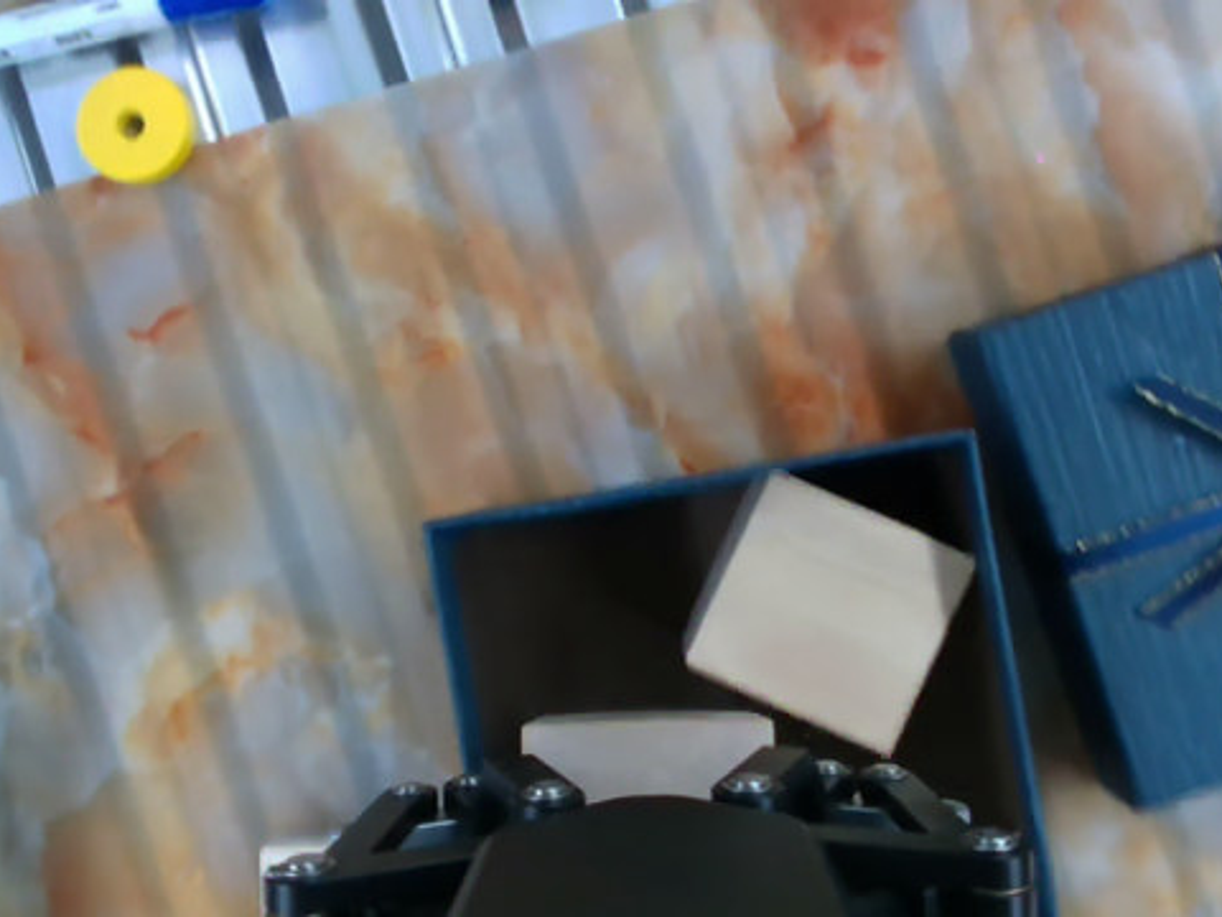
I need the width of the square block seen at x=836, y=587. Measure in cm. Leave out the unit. 6.1
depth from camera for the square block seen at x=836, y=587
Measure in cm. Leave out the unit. 30.9
